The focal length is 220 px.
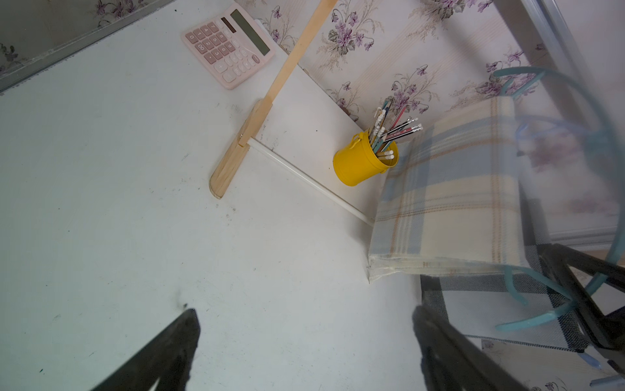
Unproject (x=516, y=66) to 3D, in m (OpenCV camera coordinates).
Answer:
(0.432, -0.247, 0.455)

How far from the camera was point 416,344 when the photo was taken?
0.500 m

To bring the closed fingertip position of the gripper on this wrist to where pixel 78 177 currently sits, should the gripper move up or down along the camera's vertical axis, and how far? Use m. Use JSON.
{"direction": "up", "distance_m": 0.068}

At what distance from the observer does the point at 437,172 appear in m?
0.372

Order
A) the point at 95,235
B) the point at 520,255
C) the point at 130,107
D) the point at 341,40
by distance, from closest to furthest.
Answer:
the point at 520,255 < the point at 95,235 < the point at 130,107 < the point at 341,40

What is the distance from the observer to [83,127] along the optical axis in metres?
0.289

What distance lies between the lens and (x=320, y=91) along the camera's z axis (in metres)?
0.583

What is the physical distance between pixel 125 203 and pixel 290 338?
0.299 meters

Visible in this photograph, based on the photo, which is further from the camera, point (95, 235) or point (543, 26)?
point (543, 26)

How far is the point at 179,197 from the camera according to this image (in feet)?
1.072

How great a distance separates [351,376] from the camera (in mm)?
388

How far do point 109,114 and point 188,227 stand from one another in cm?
18.4

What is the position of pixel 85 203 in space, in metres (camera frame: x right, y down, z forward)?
(-0.275, 0.012, 0.269)

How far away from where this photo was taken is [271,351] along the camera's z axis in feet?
1.062

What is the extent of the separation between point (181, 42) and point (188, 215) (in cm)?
30.3

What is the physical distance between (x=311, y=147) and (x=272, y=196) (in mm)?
158

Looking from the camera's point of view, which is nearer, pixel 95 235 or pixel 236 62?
pixel 95 235

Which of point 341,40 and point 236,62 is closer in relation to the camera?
point 236,62

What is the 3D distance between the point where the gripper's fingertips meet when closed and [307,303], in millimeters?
313

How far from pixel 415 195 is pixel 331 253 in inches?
7.44

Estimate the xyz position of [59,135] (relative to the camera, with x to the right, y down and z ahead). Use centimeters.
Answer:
(-31.3, -6.8, 27.4)

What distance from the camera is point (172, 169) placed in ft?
1.091

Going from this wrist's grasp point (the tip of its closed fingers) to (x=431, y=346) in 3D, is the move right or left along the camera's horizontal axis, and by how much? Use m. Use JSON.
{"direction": "right", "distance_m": 0.046}

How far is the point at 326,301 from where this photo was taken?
40.3cm

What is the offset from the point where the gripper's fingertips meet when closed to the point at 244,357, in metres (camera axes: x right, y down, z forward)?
(-0.090, 0.165, 0.210)

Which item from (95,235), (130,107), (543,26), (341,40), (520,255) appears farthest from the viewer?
(341,40)

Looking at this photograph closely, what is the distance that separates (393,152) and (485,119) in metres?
0.169
